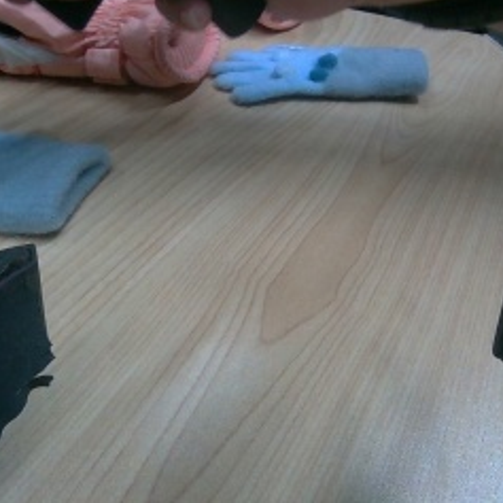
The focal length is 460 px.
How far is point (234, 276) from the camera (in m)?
0.17
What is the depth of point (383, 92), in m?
0.28
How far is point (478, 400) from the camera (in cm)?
13.5
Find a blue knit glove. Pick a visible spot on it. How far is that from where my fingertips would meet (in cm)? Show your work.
Where the fingertips would meet: at (268, 275), depth ≈ 11.2 cm
Blue knit glove: at (268, 73), depth ≈ 28.4 cm
Forward = object depth - fingertip depth = 28.4 - 11.2 = 17.2 cm
Right of the fingertips ≈ 1.6 cm
Down from the fingertips ≈ -11.5 cm
Distance = √(forward² + right² + down²) = √(17.2² + 1.6² + (-11.5)²) = 20.8 cm
